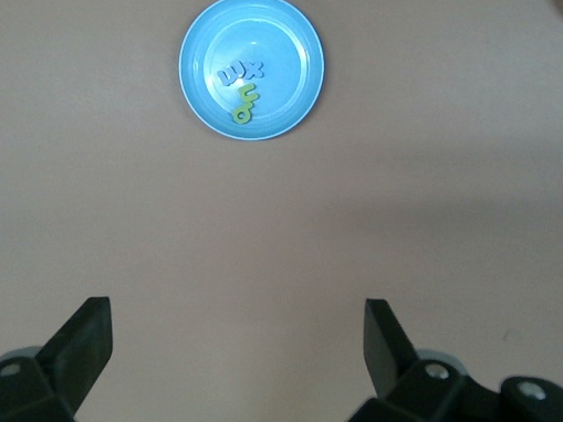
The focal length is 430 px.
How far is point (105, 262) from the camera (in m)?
0.648
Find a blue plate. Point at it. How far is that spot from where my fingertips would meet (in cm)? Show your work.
Where the fingertips would meet: pixel (237, 323), depth ≈ 16.4 cm
Blue plate: pixel (207, 31), depth ≈ 59.2 cm
Forward = object depth − fingertip depth = 59.2 − 16.4 = 42.8 cm
Right of the fingertips ≈ -6.9 cm
Down from the fingertips ≈ -24.2 cm
Total distance = √(forward² + right² + down²) = √(42.8² + (-6.9)² + (-24.2)²) = 49.6 cm
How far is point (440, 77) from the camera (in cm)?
59.9
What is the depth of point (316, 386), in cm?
65.7
